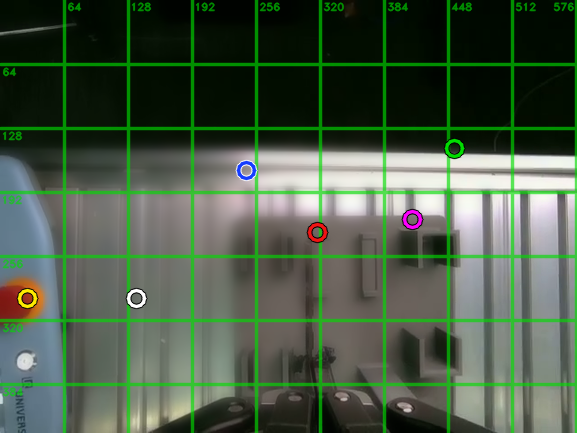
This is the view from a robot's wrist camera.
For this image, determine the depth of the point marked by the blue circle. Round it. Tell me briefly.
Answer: Estimated at 35cm.
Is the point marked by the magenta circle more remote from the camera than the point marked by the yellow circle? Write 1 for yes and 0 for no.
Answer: 1
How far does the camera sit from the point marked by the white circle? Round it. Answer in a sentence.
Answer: That's 34cm.
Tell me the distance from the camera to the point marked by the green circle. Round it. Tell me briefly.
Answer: Somewhere near 118cm.
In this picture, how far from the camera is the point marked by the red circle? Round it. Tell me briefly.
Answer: Close to 34cm.
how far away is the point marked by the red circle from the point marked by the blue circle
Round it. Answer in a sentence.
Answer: That's roughly 9cm.
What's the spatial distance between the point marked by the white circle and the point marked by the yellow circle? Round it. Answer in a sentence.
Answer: That's roughly 9cm.
